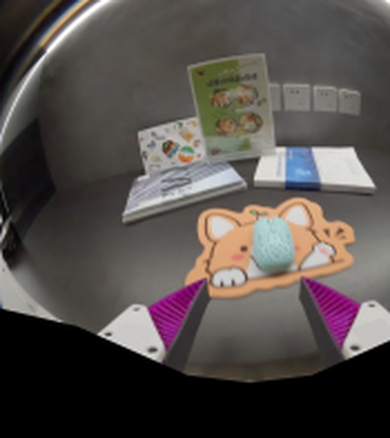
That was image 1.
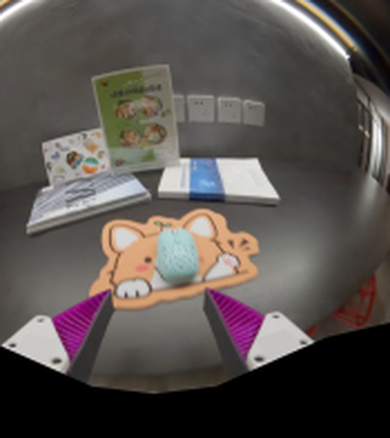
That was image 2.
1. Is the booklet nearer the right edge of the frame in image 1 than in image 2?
yes
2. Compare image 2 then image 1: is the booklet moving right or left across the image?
right
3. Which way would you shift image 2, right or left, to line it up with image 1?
right
